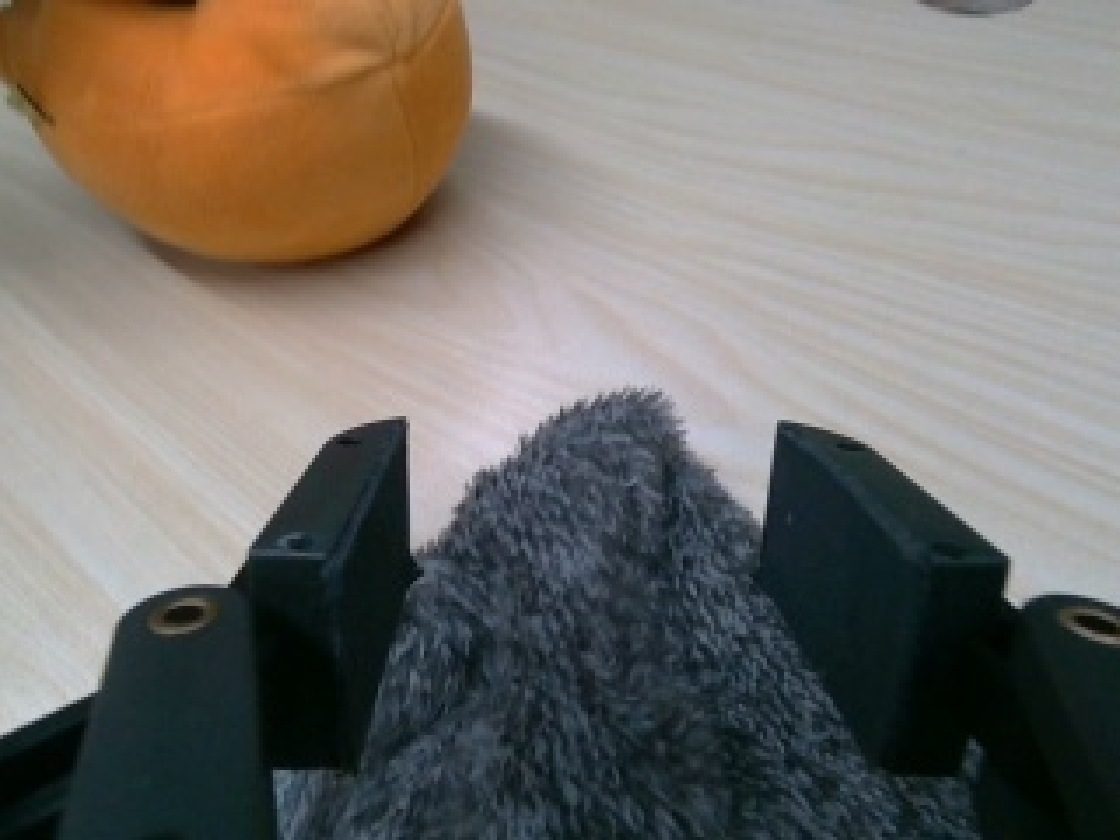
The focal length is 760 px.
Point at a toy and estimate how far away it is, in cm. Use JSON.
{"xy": [253, 120], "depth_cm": 20.2}
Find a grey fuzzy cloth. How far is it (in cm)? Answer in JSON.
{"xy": [603, 708], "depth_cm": 12.6}
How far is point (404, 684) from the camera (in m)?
0.138
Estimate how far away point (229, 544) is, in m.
0.191
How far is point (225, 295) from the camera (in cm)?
25.7
